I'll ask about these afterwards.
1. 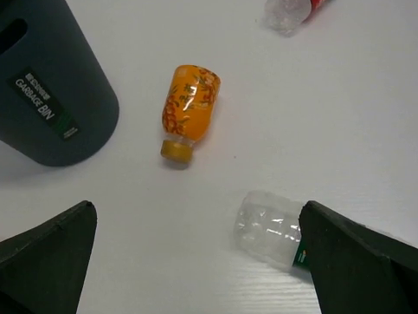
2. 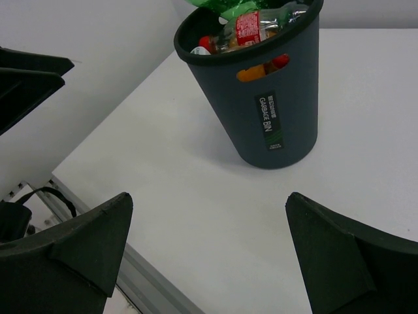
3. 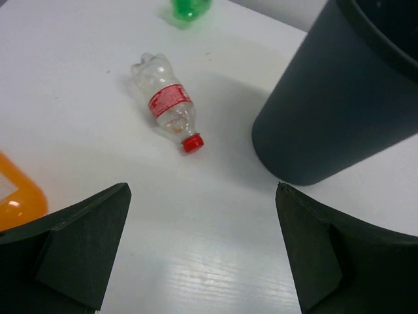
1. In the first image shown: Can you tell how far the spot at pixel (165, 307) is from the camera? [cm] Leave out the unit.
36.8
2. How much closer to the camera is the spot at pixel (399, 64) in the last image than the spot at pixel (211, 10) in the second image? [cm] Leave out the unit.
15.3
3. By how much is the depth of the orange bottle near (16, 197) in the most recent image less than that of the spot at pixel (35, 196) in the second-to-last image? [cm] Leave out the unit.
38.1
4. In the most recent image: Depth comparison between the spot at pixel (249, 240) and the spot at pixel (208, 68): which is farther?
spot at pixel (208, 68)
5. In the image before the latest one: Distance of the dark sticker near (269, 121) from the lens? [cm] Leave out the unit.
35.3
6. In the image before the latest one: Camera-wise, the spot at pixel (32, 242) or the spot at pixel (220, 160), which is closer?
spot at pixel (32, 242)
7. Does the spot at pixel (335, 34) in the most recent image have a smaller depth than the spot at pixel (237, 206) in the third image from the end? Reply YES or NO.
YES
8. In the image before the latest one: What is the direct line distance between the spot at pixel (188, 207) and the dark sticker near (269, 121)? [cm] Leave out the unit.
21.5
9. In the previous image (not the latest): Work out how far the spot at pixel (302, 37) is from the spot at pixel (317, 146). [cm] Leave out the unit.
22.6
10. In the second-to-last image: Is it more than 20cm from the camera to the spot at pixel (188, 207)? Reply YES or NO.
YES
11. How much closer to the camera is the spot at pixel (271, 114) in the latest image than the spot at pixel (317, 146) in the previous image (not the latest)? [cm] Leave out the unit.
8.5
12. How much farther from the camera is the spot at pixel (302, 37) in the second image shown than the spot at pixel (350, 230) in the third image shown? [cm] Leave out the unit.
19.2
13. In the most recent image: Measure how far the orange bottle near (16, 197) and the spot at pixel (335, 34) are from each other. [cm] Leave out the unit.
34.2
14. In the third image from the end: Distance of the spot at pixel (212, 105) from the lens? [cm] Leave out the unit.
42.9
